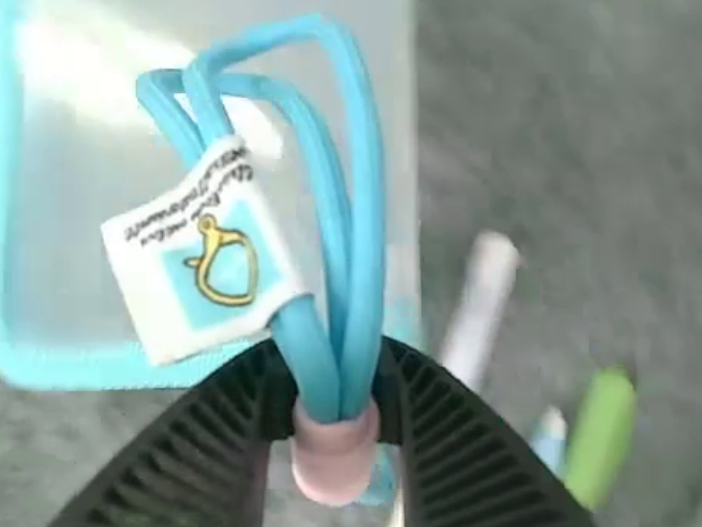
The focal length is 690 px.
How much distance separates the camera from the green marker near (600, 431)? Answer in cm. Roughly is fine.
21 cm
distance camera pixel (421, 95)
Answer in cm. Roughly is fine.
22 cm
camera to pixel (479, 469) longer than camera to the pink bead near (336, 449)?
no
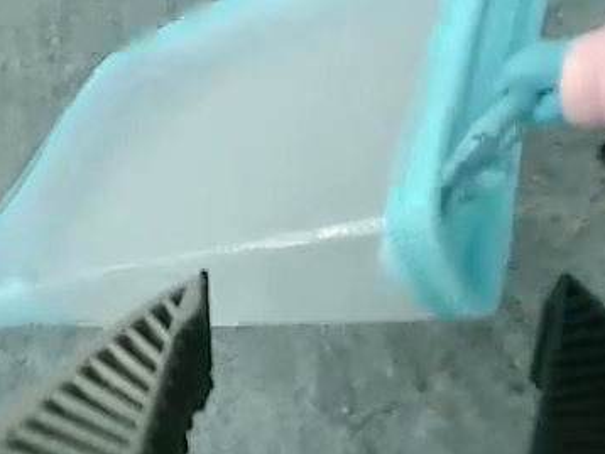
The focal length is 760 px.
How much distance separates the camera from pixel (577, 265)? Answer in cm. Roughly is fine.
25 cm
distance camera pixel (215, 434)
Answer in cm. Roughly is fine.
26 cm
